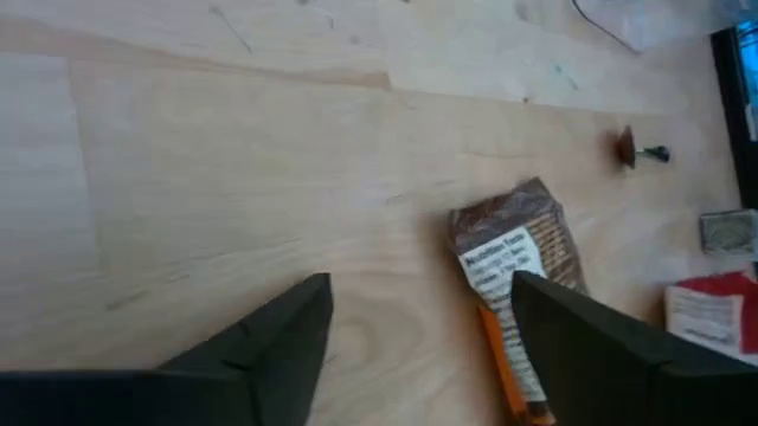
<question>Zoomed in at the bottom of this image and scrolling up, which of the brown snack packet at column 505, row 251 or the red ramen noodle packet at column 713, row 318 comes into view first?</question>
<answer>The red ramen noodle packet.</answer>
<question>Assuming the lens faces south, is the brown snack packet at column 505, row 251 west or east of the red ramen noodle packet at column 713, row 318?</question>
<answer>East.</answer>
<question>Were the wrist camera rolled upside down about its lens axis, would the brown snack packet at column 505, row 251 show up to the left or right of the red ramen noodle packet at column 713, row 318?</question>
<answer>Right.</answer>
